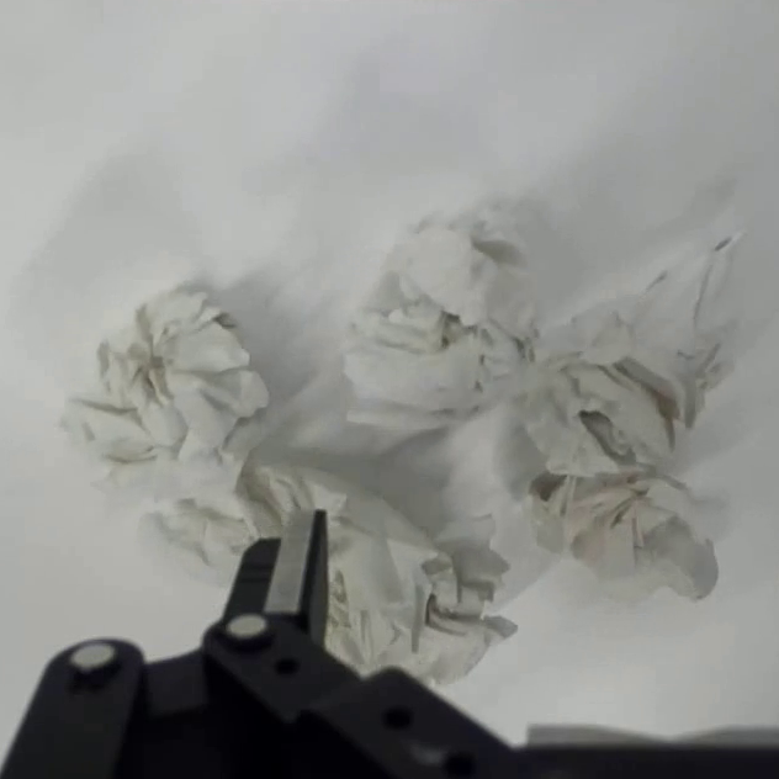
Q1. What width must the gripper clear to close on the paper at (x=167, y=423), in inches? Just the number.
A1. 1.6

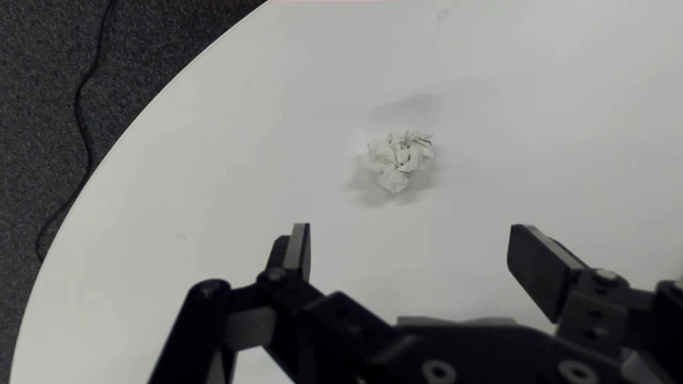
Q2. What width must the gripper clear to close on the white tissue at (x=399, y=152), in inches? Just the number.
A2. 1.7

